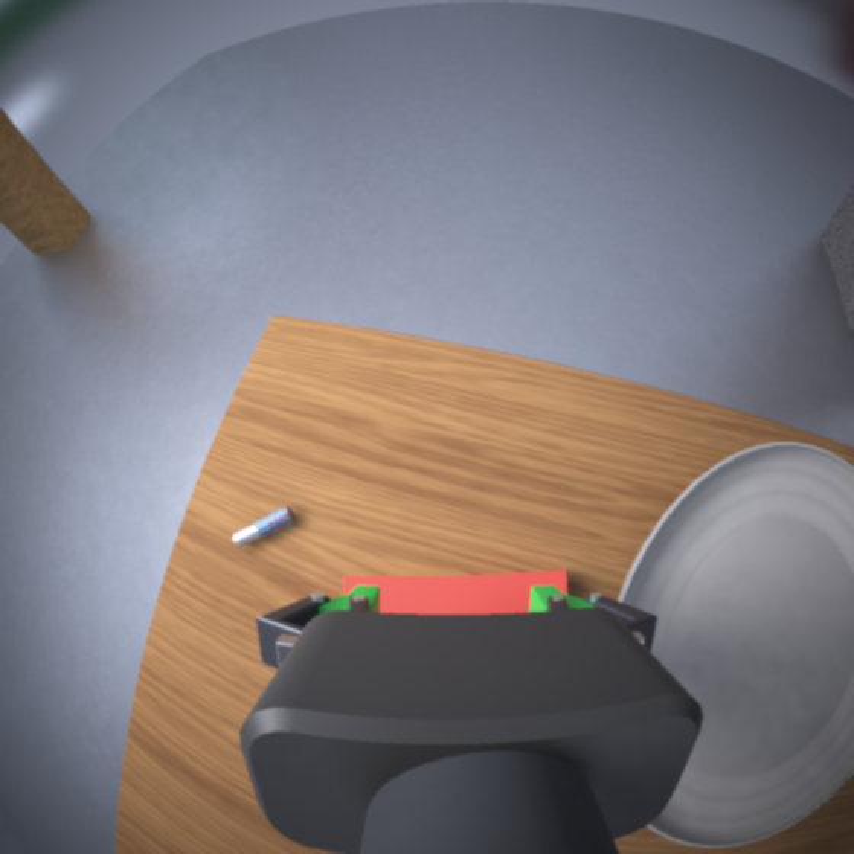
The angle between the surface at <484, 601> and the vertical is 90 degrees.
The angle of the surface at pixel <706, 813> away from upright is 70 degrees.
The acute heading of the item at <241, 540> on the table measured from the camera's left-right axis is 26 degrees.
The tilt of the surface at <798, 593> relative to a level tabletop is 0 degrees.
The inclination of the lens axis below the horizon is 67 degrees.
